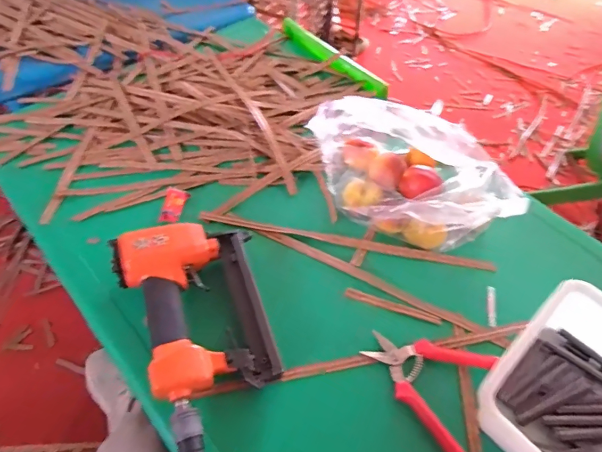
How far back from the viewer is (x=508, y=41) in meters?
1.78

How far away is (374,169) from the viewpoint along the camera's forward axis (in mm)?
588

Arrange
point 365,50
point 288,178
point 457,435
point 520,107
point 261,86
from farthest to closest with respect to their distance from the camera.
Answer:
point 365,50, point 520,107, point 261,86, point 288,178, point 457,435

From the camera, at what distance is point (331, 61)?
2.446ft

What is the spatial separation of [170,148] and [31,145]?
205 mm

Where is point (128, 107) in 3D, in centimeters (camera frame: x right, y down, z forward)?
(-27.8, -19.1, 66.5)

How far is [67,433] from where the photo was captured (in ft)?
2.92

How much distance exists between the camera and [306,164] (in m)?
0.62

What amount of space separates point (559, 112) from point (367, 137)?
49.49 inches

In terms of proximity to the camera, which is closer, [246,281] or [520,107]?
[246,281]

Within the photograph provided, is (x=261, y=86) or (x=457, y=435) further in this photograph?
(x=261, y=86)

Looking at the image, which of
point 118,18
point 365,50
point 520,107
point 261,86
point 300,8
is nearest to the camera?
point 261,86

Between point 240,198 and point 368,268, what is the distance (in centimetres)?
20.1

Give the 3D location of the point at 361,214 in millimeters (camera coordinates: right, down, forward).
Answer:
(80, -16, 548)

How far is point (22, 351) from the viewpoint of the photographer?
0.91 metres

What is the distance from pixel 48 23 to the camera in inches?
30.74

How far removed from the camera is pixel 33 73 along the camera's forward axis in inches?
27.99

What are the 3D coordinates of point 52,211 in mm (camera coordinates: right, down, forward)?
(-334, -19, 555)

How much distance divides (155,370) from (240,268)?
0.474ft

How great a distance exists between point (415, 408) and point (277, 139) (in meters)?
0.41

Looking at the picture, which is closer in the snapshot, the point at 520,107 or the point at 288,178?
the point at 288,178

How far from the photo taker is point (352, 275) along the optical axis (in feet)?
1.73

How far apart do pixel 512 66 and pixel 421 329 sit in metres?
1.59
